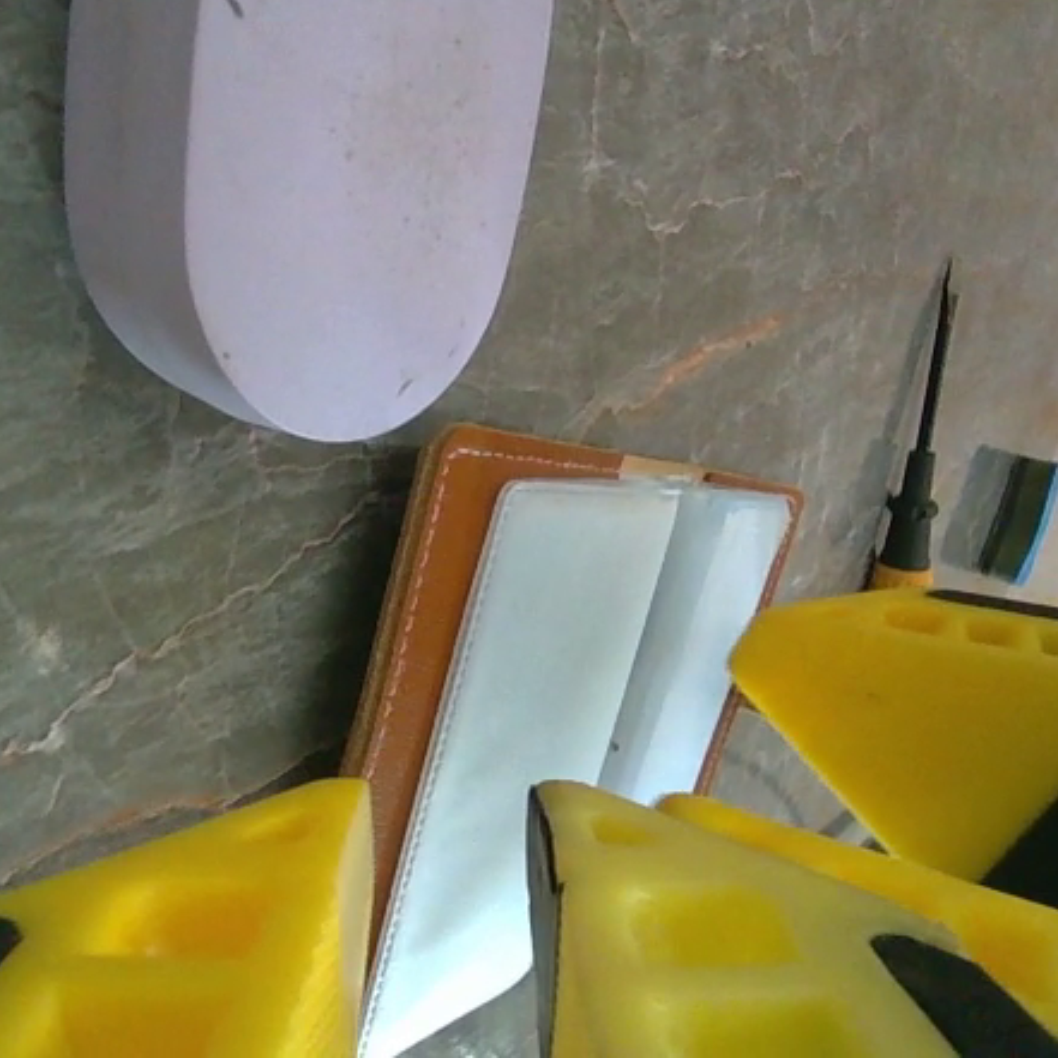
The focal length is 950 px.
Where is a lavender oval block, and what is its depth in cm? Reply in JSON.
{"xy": [332, 145], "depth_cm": 7.3}
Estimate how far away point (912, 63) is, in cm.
23.1
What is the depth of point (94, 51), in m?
0.073
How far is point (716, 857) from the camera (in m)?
0.073
